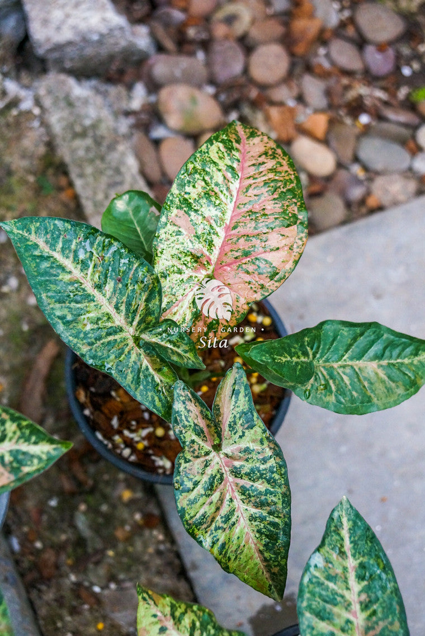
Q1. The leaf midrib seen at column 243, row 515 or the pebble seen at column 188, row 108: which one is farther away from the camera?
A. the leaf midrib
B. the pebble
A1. B.

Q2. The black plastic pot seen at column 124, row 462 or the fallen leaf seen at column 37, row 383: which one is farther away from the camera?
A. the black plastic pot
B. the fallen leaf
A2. B.

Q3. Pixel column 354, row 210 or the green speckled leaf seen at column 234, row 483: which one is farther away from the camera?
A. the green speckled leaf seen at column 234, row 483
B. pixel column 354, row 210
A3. B.

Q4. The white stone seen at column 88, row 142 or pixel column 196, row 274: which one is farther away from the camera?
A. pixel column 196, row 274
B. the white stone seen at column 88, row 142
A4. B.

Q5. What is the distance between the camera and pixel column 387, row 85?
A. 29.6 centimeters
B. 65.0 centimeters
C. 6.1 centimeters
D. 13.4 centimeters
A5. B.

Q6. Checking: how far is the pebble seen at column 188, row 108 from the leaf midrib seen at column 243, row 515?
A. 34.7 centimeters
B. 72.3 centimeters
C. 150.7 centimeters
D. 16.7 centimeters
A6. A.

